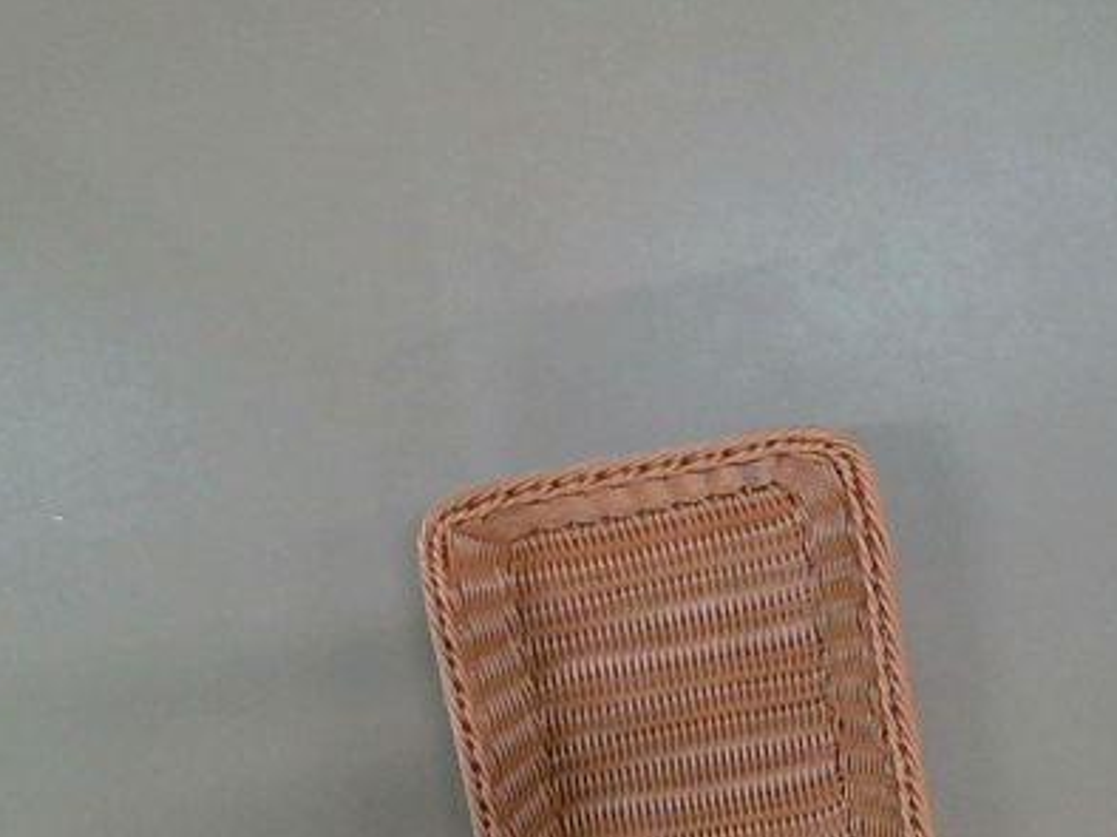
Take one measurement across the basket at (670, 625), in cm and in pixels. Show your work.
Physical size ≈ 23.8 cm
Edges: (470, 798), (911, 718)
Size in the image = √((911 − 470)² + (798 − 718)²) = 448 px
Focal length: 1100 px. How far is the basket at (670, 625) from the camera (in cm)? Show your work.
Distance from the camera = focal length × physical size / size in the image = 1100 × 23.8 / 448 = 58.4 cm
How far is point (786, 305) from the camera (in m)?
0.61
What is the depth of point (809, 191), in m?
0.61
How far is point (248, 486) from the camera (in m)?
0.63
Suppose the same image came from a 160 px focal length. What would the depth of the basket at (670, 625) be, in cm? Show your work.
Distance from the camera = focal length × physical size / size in the image = 160 × 23.8 / 448 = 8.5 cm
